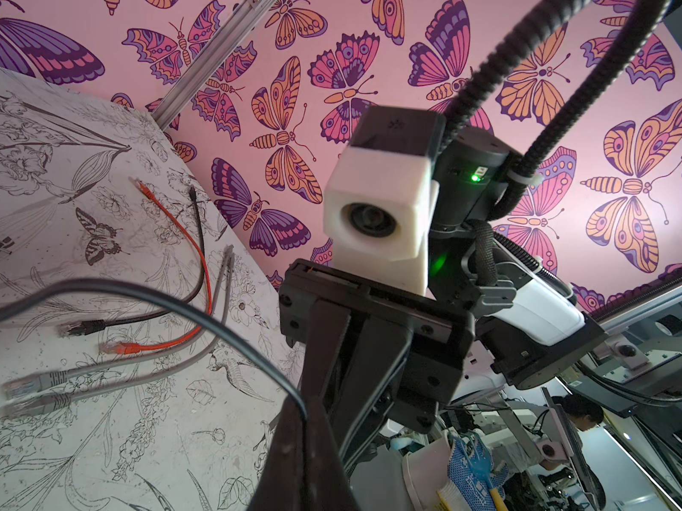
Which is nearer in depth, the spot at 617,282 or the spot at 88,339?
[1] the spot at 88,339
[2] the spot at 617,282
1
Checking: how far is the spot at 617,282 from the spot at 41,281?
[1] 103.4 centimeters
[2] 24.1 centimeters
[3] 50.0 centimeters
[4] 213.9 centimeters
1
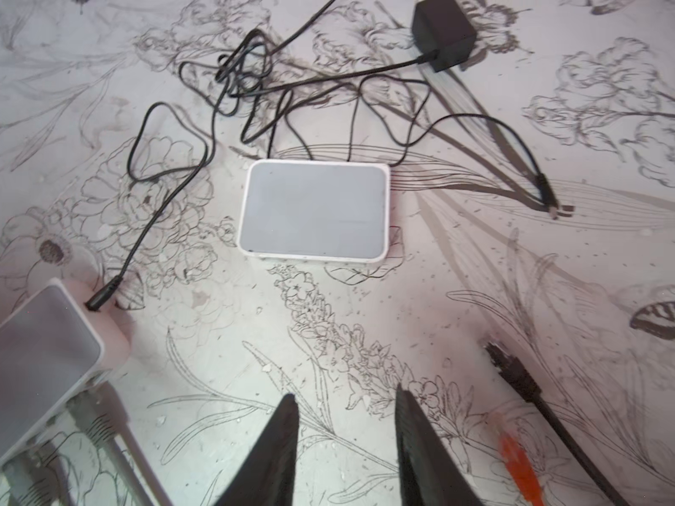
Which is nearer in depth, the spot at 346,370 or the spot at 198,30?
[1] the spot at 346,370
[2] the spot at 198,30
1
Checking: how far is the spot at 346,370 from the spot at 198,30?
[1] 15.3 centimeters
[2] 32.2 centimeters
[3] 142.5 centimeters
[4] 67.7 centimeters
2
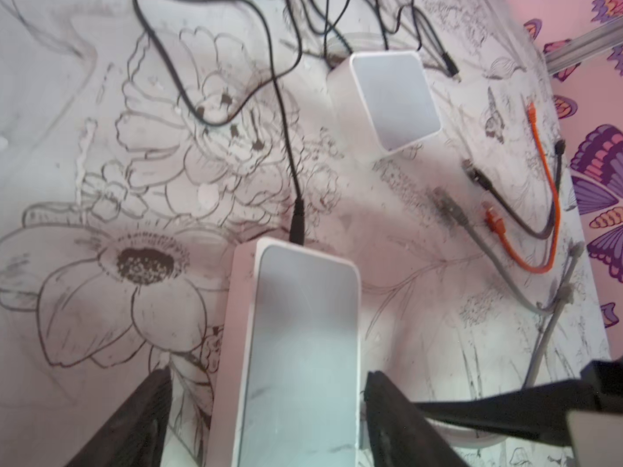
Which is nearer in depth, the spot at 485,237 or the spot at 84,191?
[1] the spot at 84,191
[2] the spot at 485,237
1
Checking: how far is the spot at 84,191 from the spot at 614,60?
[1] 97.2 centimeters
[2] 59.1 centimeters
1
